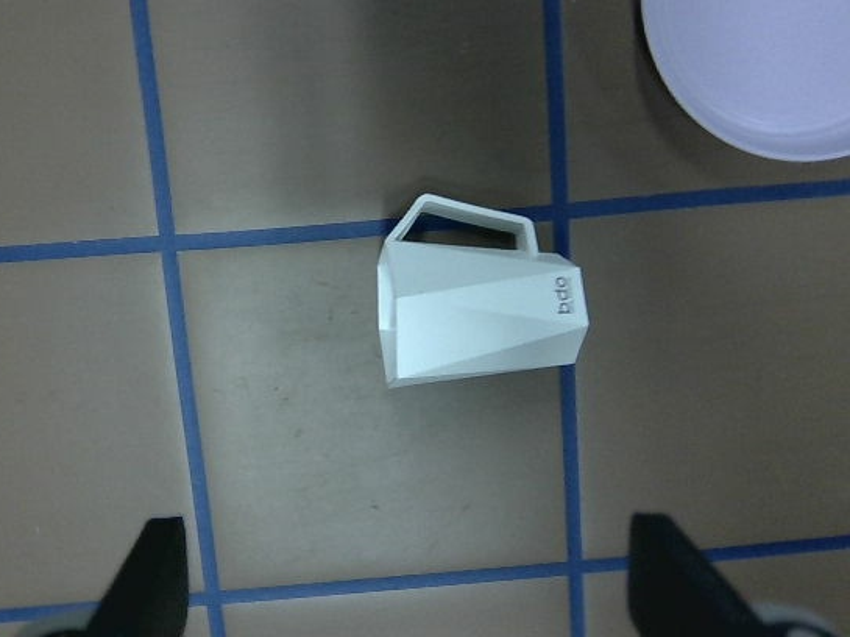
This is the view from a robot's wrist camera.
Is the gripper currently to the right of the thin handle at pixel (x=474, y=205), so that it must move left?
Nope
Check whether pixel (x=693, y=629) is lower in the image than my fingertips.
Yep
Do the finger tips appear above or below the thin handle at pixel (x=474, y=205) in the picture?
Below
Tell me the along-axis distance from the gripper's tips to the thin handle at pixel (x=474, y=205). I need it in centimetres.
27.1 cm
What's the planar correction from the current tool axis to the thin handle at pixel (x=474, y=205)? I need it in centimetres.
5.8 cm to the right and 6.4 cm up
